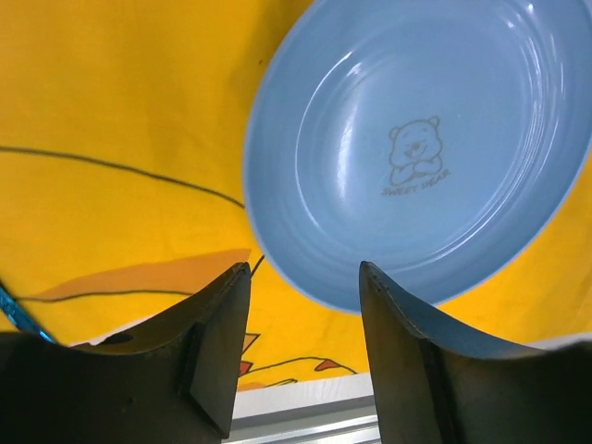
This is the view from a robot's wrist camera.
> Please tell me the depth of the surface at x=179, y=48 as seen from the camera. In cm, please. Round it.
around 16 cm
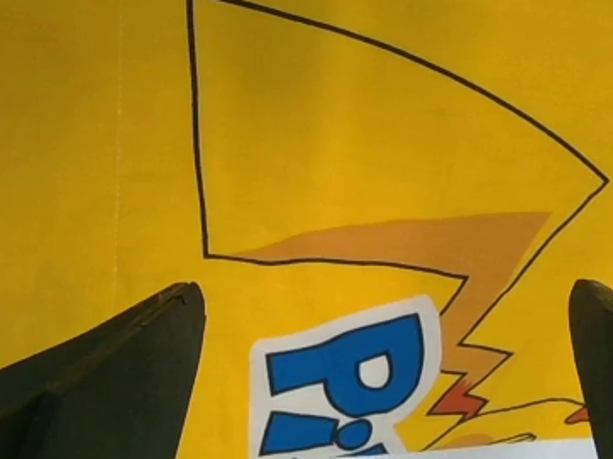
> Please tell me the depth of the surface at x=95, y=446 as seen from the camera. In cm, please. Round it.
around 10 cm
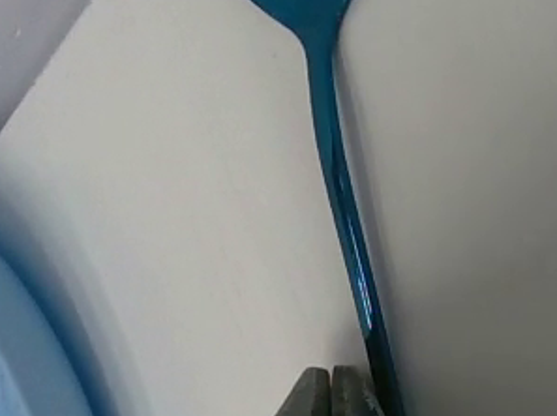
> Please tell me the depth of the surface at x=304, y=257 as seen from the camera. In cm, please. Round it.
around 15 cm
